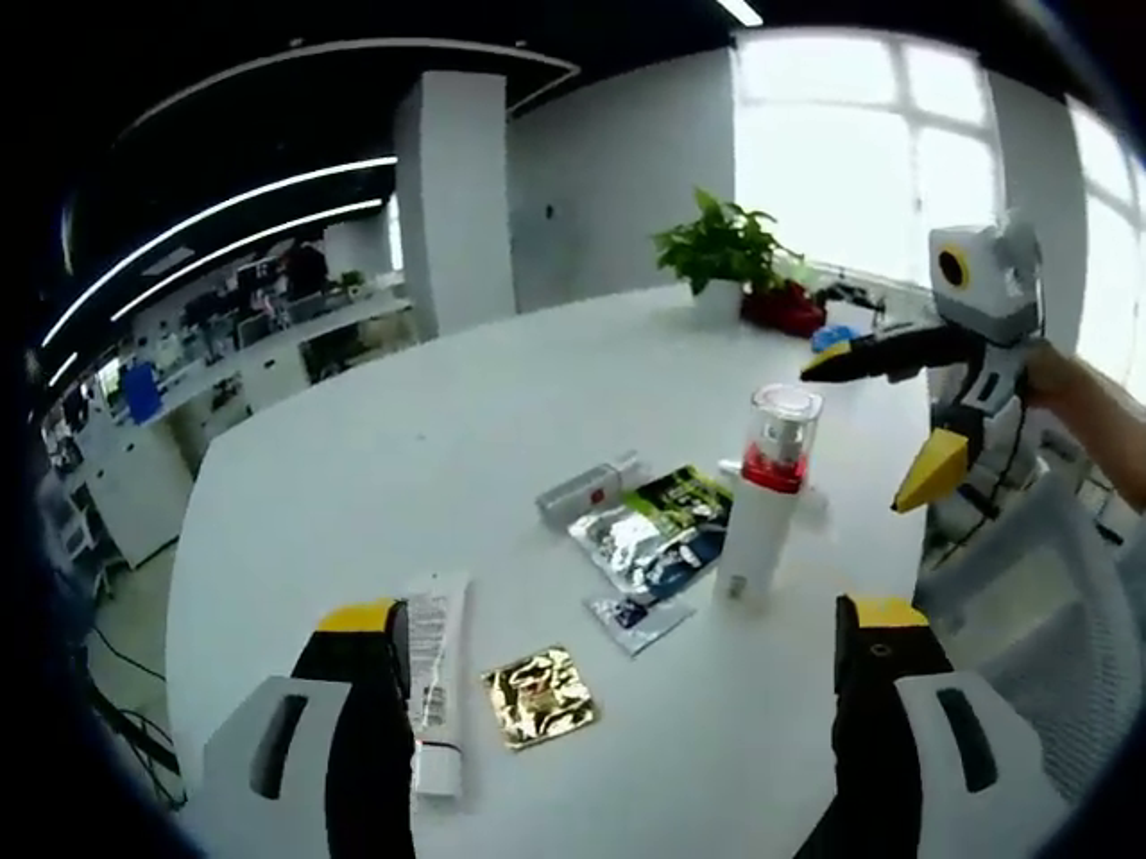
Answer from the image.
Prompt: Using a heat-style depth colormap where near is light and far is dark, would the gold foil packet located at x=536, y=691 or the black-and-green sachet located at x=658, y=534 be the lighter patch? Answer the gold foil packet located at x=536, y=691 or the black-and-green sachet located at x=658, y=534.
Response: the gold foil packet

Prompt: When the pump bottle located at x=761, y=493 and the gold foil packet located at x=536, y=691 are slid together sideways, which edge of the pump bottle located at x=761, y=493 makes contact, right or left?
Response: left

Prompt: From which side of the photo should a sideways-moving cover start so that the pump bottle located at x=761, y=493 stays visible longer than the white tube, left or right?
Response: left

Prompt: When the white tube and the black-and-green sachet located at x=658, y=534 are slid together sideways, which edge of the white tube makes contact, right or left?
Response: right

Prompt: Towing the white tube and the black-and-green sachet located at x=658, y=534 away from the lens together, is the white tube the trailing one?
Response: yes

